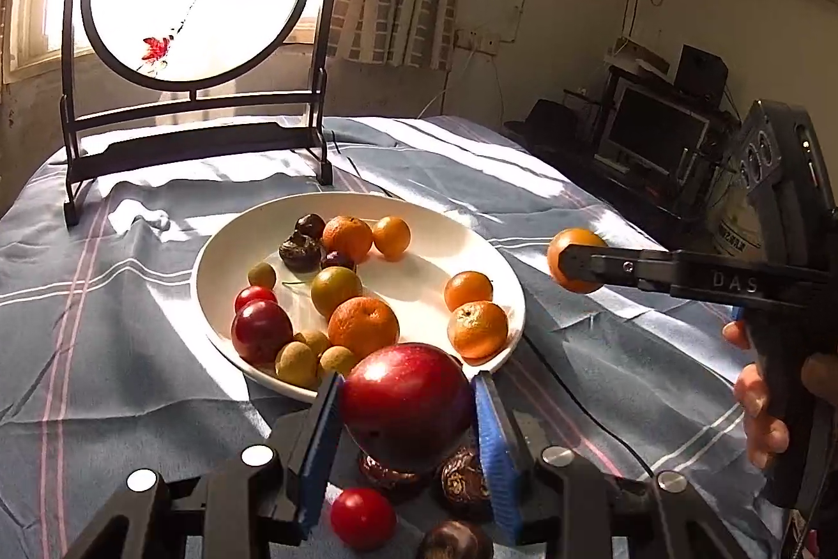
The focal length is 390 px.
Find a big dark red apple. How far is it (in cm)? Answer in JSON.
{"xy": [406, 399], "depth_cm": 10.6}
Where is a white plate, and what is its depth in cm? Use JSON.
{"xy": [474, 243], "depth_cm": 36.8}
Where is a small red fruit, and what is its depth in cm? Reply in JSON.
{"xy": [361, 517], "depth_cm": 15.7}
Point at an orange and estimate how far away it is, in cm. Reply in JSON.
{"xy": [576, 237], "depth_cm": 20.1}
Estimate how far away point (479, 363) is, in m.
0.257
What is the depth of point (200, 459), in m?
0.182
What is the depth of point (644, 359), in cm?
30.6
